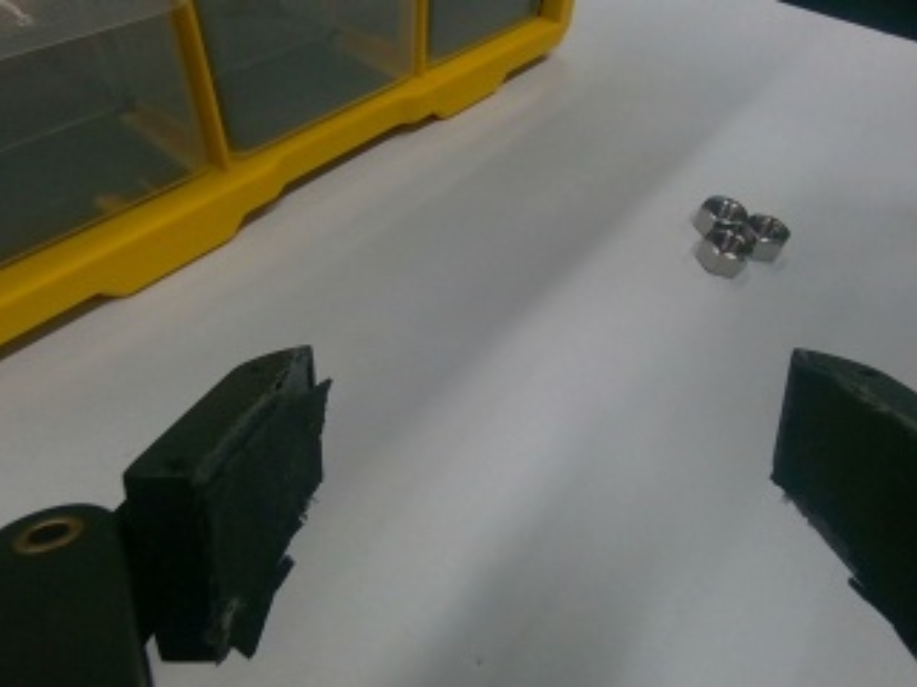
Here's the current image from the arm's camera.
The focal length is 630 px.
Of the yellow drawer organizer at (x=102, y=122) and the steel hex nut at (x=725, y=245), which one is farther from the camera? The more distant is the steel hex nut.
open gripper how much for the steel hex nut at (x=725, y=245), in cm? 2.0 cm
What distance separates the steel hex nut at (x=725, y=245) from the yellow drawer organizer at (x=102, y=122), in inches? It's about 9.8 in.
